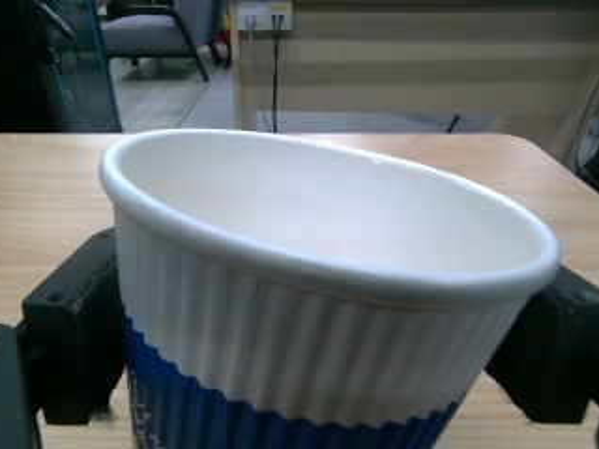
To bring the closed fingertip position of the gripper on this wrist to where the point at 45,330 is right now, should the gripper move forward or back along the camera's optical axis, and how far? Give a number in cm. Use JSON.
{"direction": "back", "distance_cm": 5.2}

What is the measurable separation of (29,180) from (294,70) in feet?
3.88

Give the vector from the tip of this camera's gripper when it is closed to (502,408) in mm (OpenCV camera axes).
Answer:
(75, 61, 43)

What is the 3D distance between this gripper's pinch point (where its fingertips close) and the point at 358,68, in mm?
1369

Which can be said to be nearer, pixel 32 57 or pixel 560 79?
pixel 32 57

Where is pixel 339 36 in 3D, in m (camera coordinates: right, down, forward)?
(0.126, -0.599, 1.308)

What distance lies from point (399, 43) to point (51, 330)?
1443 mm

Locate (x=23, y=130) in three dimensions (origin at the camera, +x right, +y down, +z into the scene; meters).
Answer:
(-0.868, -0.298, 1.199)

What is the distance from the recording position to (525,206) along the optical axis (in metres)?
0.28

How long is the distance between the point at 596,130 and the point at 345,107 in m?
0.84

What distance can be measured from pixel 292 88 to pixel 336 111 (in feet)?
0.56

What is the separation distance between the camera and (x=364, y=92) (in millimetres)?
1405

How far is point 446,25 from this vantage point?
4.280 feet

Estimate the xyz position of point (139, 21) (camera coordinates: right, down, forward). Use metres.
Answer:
(-1.121, -1.424, 2.744)

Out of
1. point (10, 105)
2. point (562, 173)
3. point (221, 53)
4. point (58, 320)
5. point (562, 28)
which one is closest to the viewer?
point (58, 320)

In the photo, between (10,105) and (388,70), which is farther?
(388,70)

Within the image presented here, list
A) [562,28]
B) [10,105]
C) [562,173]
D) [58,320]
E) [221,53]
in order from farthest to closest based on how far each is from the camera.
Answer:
[221,53] → [562,28] → [10,105] → [562,173] → [58,320]

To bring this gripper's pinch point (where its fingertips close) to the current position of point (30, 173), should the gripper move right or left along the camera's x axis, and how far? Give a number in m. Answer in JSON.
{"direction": "left", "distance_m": 0.209}

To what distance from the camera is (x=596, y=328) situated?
0.07 meters

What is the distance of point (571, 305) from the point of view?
0.07 meters

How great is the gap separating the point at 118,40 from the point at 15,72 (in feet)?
6.12

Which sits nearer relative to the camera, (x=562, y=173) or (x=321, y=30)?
(x=562, y=173)

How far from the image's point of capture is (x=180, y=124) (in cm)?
221.2

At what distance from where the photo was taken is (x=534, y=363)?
0.07 metres

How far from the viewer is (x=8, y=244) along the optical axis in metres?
0.22

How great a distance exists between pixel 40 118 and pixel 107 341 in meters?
1.47

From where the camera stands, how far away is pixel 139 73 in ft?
10.35
